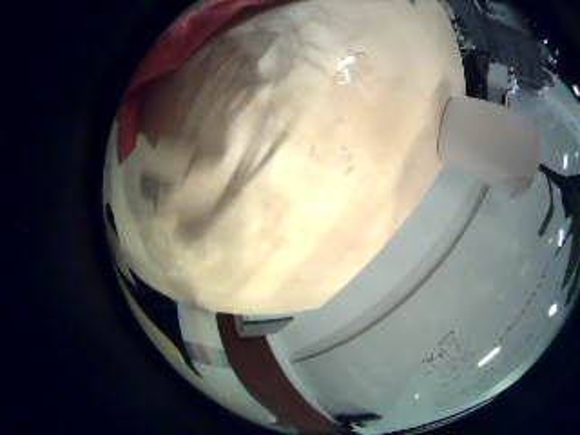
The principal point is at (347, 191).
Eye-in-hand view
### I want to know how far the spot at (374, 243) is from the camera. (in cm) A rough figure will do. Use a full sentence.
Measured from the camera, the spot at (374, 243) is 30 centimetres away.

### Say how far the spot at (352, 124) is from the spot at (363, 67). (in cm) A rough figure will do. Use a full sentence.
The spot at (352, 124) and the spot at (363, 67) sit about 6 centimetres from each other.

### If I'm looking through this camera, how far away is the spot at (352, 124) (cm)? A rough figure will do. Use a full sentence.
The estimated depth of the spot at (352, 124) from the camera is 13 centimetres.

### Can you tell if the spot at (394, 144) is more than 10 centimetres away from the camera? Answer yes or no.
Yes.

